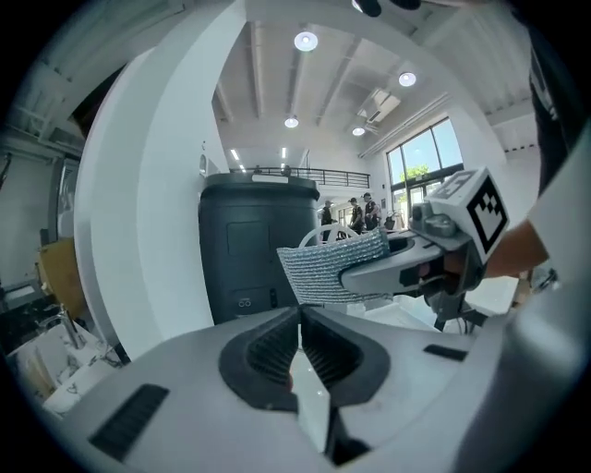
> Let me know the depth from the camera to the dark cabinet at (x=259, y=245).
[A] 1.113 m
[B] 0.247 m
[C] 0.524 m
[C]
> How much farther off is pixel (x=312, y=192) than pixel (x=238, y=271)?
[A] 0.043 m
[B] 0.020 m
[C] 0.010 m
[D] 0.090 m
[D]
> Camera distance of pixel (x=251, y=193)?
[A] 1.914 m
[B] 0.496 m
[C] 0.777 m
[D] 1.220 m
[B]
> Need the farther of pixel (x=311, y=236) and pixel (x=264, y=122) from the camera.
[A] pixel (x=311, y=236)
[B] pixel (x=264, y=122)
[B]
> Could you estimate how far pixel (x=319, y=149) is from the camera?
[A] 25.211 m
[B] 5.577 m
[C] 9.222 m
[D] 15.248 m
[B]
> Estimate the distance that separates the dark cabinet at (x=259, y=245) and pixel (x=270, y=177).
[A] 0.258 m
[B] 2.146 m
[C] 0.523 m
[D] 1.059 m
[A]
